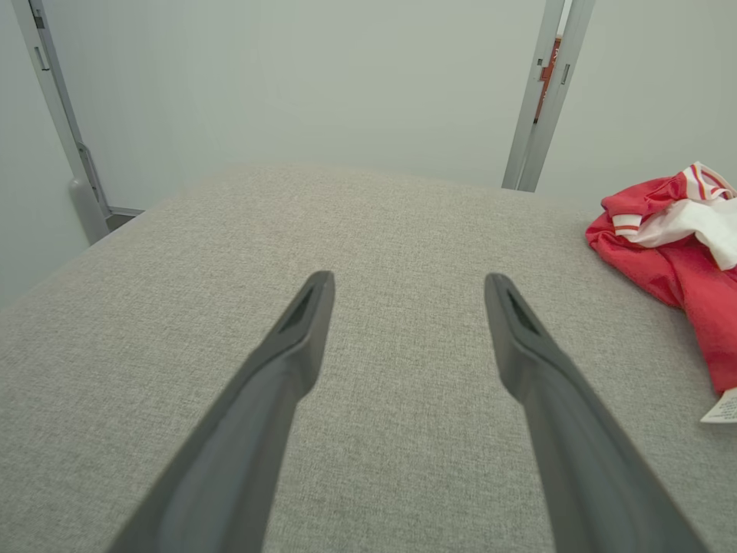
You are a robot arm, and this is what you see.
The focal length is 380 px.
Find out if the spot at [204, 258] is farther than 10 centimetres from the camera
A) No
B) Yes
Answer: B
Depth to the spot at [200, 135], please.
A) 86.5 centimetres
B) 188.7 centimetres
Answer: A
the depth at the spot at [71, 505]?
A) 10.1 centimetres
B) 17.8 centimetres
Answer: B
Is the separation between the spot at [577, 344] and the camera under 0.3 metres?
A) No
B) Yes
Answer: B
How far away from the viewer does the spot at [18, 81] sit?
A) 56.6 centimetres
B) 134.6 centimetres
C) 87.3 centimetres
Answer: A
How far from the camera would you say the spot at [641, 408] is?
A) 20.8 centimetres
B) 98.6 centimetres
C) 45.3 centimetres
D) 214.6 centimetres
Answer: A
